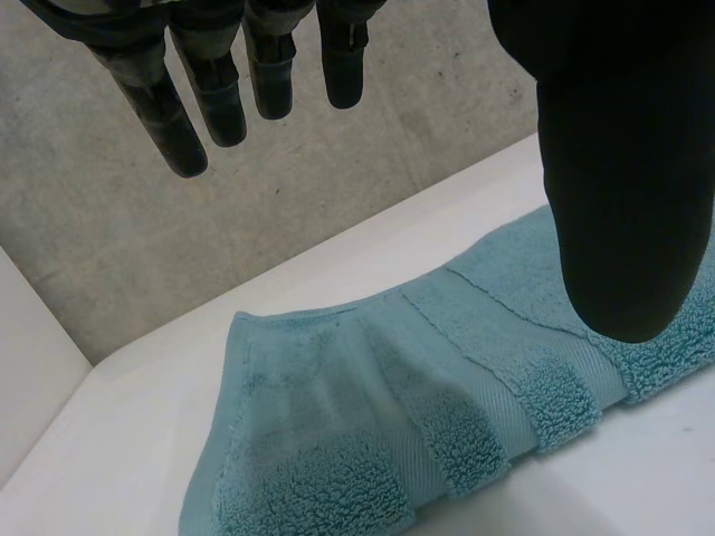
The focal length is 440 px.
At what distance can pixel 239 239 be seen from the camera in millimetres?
661

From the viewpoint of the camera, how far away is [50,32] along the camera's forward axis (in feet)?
1.796

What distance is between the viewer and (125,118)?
588mm

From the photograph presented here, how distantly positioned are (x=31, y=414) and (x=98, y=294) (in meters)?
0.201

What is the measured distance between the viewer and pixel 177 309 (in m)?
0.660

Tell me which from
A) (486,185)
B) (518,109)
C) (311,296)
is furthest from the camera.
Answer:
(518,109)

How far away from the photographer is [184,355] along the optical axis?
0.500 metres

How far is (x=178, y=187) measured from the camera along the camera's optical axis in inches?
24.55

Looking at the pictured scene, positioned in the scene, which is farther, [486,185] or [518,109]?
[518,109]

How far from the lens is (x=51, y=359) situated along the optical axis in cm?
55.2

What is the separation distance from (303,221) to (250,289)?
13.4 cm

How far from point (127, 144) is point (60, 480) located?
42.7cm

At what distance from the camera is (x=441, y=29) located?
26.28 inches

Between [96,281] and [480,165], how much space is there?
0.608m

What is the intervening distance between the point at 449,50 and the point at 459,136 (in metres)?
0.131

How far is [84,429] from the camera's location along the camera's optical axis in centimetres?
43.0

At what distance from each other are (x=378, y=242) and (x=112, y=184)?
37.6 centimetres

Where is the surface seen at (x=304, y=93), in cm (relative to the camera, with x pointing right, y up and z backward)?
(-7.9, 26.1, -63.8)

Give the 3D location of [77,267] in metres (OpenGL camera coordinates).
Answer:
(-0.396, 0.006, -0.614)

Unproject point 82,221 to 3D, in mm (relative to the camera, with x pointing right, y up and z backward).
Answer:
(-383, 69, -602)

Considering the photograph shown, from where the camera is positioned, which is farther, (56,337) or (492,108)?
(492,108)

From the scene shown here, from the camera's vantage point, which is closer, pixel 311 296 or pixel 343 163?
pixel 311 296

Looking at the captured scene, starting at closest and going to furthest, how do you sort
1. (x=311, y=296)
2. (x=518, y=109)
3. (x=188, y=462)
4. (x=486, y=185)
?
(x=188, y=462), (x=311, y=296), (x=486, y=185), (x=518, y=109)
